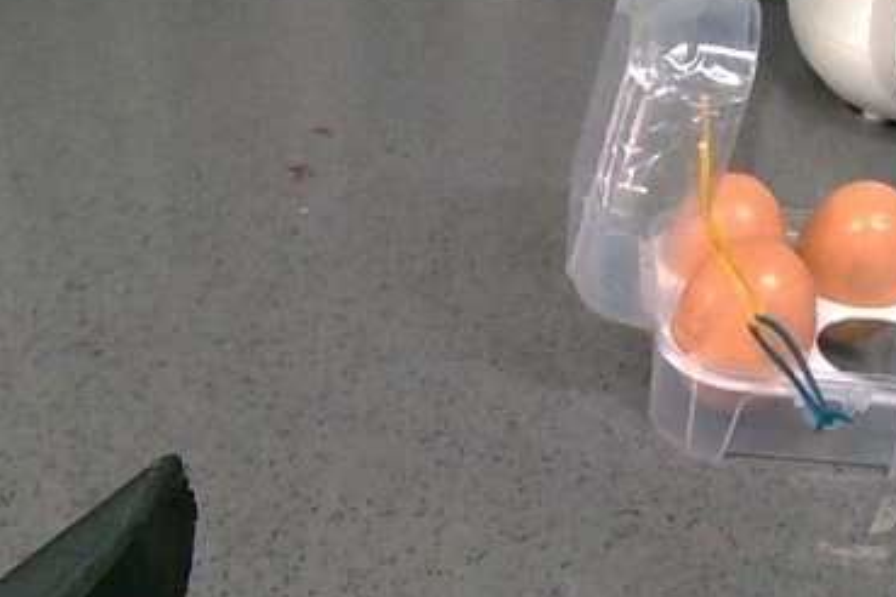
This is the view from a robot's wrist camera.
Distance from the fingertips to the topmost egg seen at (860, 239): 9 inches.
